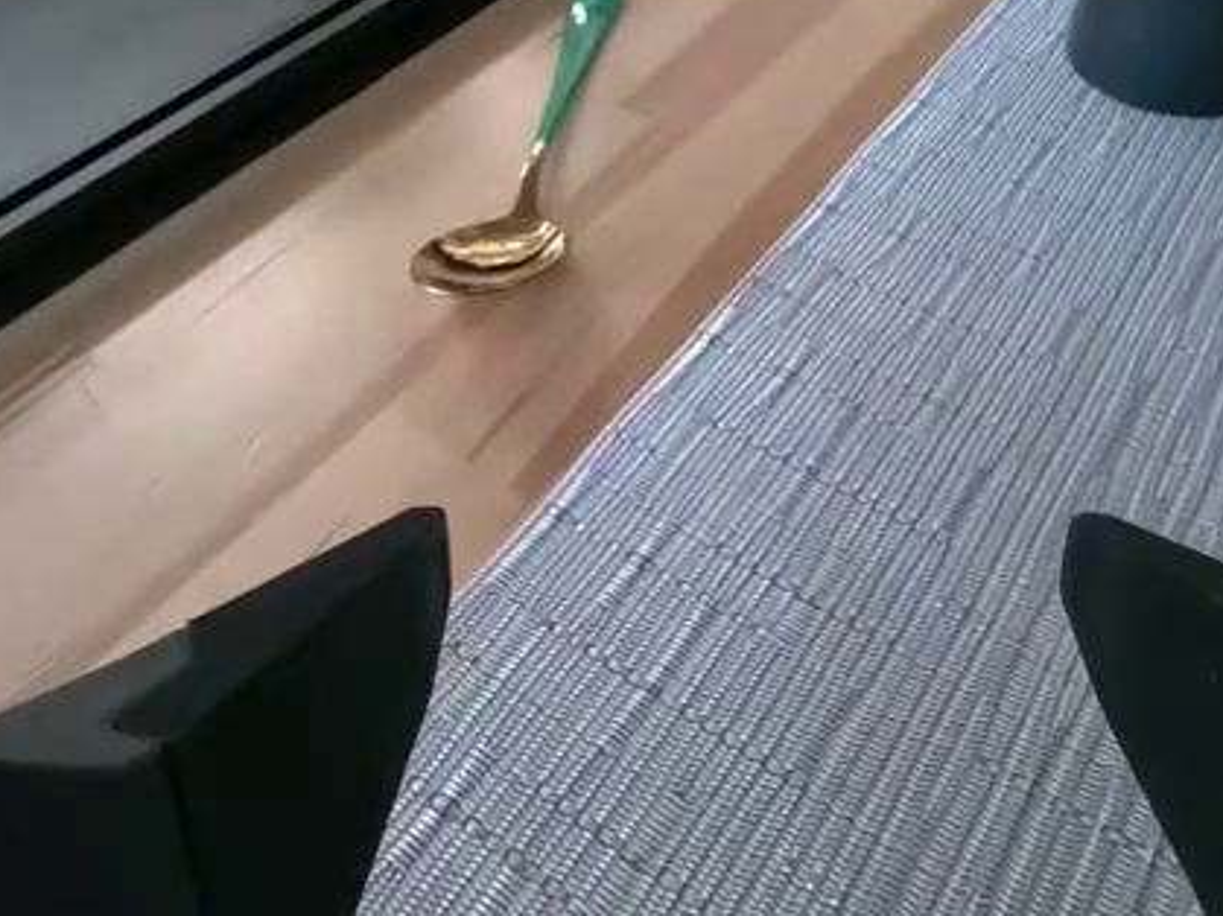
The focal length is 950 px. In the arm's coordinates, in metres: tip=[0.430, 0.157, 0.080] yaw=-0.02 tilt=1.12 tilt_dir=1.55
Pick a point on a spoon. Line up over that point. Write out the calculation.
Spoon: at (503, 246)
Where the gripper would land: (752, 792)
Error right in the image ≈ -0.056 m
Error up in the image ≈ 0.125 m
Image right, in the arm's axes = (cos(yaw), sin(yaw)) = (cos(-0.02), sin(-0.02)) = (1.000, -0.020)
Image up, in the arm's axes = (-sin(yaw), cos(yaw)) = (0.020, 1.000)
Move = error right × image right + error up × image up = -0.056 × (1.000, -0.020) + 0.125 × (0.020, 1.000) = (-0.053, 0.126) m
Goal = tip + move = (0.430, 0.157) + (-0.053, 0.126) = (0.377, 0.283) m
Distance to move = √((-0.053)² + 0.126²) = 0.137 m
Already lined up (within 0.02 m)? 0.137 ≥ 0.02, so no
